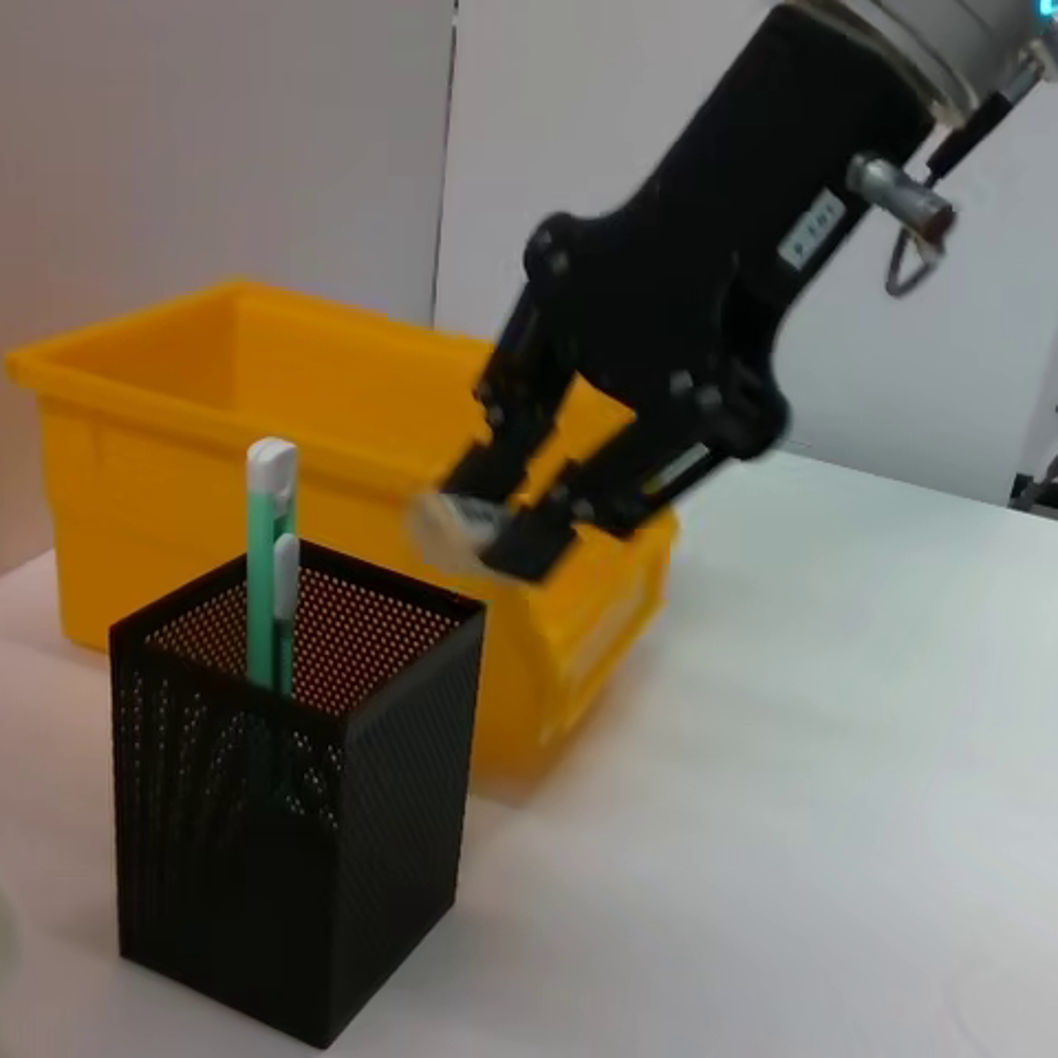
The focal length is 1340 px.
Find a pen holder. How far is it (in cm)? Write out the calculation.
Position in the image: (289, 827)
Edges: (114, 774), (463, 810)
Size in pixels = √((463 - 114)² + (810 - 774)²) = 351 px
True size ≈ 9.8 cm
Depth = focal length × true size / size in pixels = 1340 × 9.8 / 351 = 37.4 cm
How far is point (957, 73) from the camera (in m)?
0.29
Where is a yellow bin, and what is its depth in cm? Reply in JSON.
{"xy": [157, 397], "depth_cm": 46.0}
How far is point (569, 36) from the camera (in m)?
0.81
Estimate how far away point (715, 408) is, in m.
0.31
